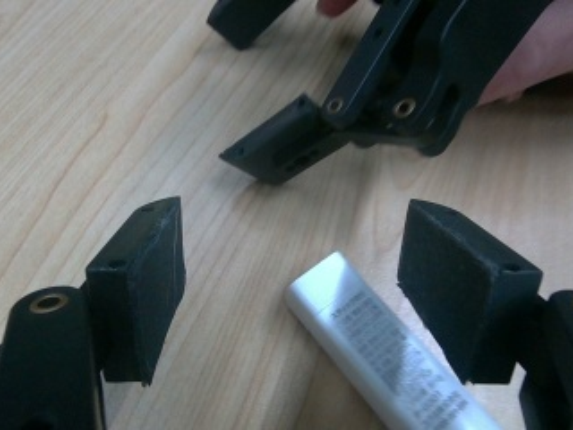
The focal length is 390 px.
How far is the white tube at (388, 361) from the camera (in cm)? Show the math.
True size ≈ 2.3 cm
Edge pixels: (356, 390), (418, 336)
Size in pixels = √((418 − 356)² + (390 − 336)²) = 82 px
Depth = focal length × true size / size in pixels = 390 × 2.3 / 82 = 10.9 cm
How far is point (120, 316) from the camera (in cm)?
6.8
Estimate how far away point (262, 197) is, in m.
0.150
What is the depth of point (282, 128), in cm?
12.4
